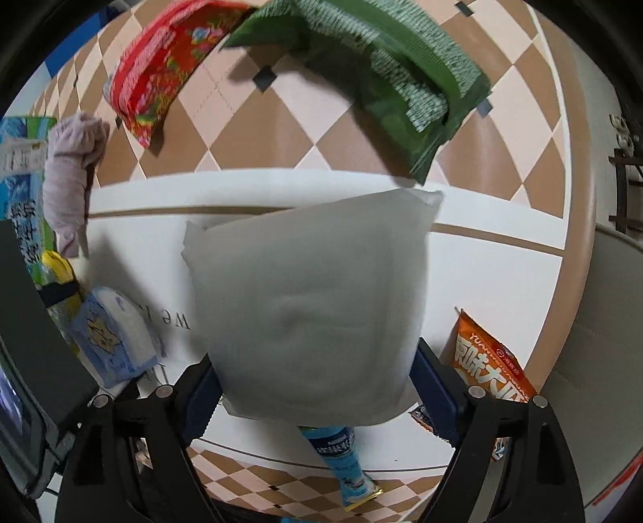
Query: Report the depth value at the surface at 182,284. (in centimeters) Format: JSON
Result: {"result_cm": 14.2}
Query: Report the depth value at the surface at 271,441. (in centimeters) Format: JSON
Result: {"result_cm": 17.9}
Query: Report the depth value at the surface at 319,77. (in centimeters) Format: JSON
Result: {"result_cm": 9.8}
Query: Report the depth value at the surface at 201,109. (in centimeters) Format: JSON
Result: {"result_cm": 10.9}
